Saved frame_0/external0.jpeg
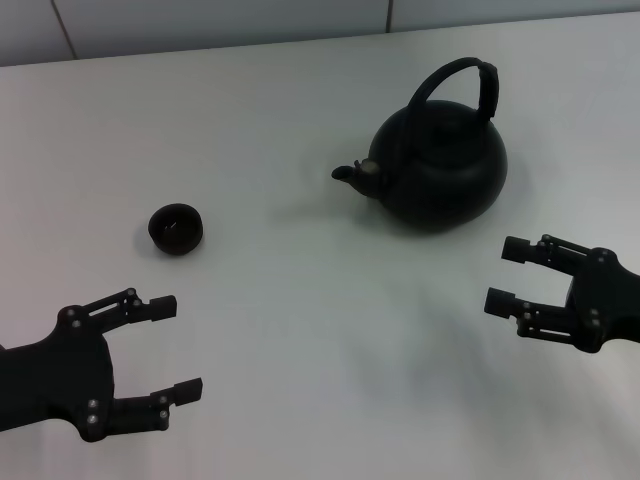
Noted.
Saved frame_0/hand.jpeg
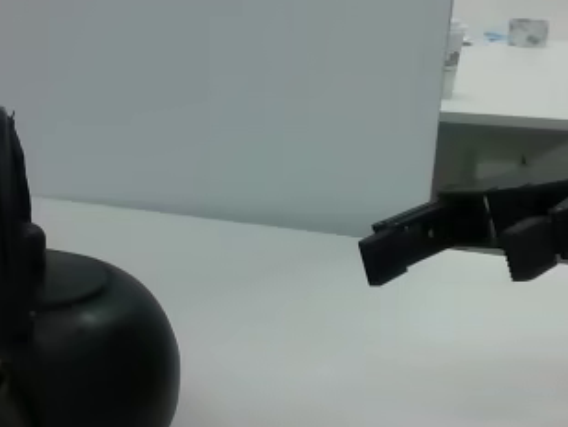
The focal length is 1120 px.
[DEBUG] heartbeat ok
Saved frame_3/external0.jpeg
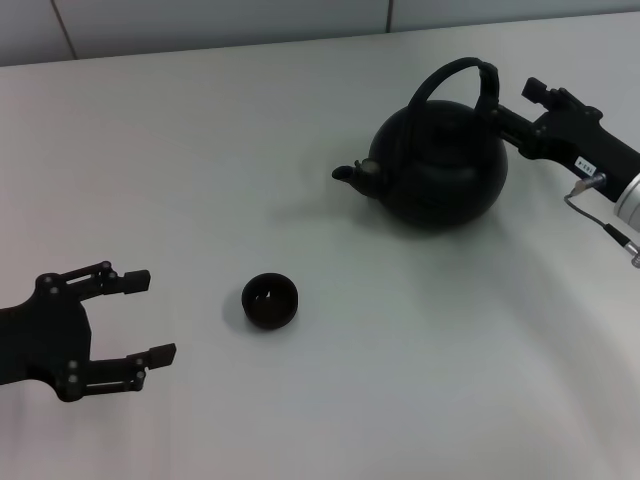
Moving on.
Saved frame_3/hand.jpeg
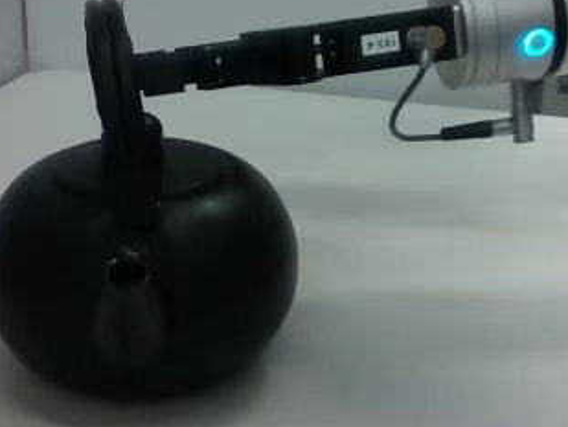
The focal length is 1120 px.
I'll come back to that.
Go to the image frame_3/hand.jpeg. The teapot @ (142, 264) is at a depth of 0.372m.
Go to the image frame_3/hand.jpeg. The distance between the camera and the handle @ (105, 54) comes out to 0.422m.
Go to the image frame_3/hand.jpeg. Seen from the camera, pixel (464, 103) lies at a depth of 0.868m.
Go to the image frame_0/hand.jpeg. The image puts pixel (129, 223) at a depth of 0.862m.
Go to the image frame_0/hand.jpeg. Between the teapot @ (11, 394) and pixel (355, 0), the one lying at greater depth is pixel (355, 0).
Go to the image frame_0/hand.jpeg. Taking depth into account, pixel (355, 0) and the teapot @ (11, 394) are 0.530m apart.
